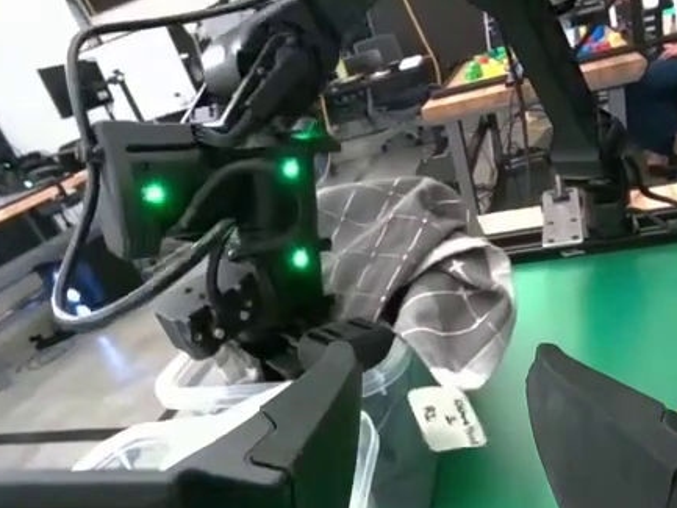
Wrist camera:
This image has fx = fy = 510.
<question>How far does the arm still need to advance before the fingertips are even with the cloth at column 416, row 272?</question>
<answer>253 mm</answer>
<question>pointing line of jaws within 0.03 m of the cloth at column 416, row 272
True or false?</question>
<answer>false</answer>
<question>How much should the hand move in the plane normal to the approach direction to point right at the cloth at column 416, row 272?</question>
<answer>right: 4 mm; down: 63 mm</answer>
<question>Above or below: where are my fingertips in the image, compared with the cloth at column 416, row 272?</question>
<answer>below</answer>
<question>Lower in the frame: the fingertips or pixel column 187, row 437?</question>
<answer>pixel column 187, row 437</answer>
